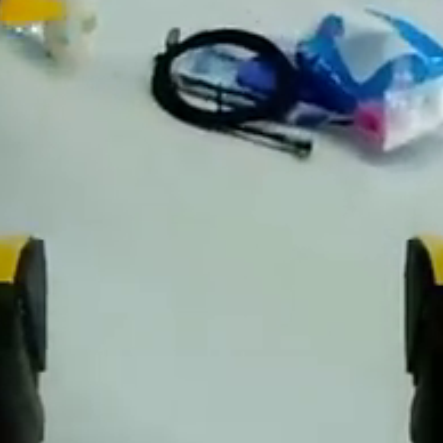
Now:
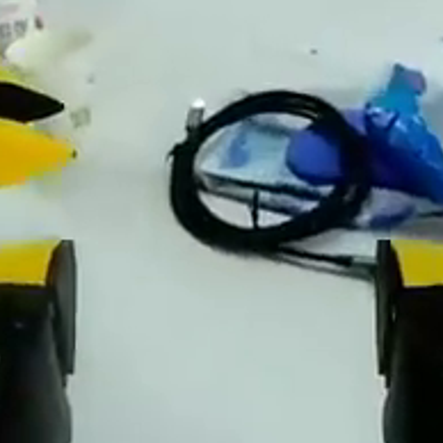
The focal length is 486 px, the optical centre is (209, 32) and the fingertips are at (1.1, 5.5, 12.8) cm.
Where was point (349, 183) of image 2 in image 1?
[282, 95]
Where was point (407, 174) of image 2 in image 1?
[323, 93]
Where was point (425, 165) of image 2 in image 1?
[337, 85]
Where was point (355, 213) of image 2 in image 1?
[285, 112]
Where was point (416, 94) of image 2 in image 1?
[335, 36]
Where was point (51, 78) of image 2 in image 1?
out of view
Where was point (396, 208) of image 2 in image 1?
[314, 115]
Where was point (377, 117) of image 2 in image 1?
[306, 53]
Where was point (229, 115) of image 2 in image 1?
[198, 40]
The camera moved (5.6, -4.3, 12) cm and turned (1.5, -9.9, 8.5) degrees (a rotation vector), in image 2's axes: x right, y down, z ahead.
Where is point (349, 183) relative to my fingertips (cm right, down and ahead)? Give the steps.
Same point in image 1: (282, 95)
Lens distortion: too large to triangulate
Depth by eye ≈ 27.5 cm
Right of the camera ≈ 8.4 cm
Down from the camera ≈ 9.1 cm
Offset = (right, down, depth) − fingertips = (8.4, 9.1, 27.5) − (1.1, 5.5, 12.8) = (7.3, 3.6, 14.7) cm
Between the fingers? no
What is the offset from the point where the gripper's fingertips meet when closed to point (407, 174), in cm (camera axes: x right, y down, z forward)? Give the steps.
Same point in image 1: (323, 93)
Lens distortion: too large to triangulate
Depth by eye ≈ 25.9 cm
Right of the camera ≈ 11.6 cm
Down from the camera ≈ 8.3 cm
Offset = (right, down, depth) − fingertips = (11.6, 8.3, 25.9) − (1.1, 5.5, 12.8) = (10.5, 2.8, 13.1) cm
Between the fingers? no
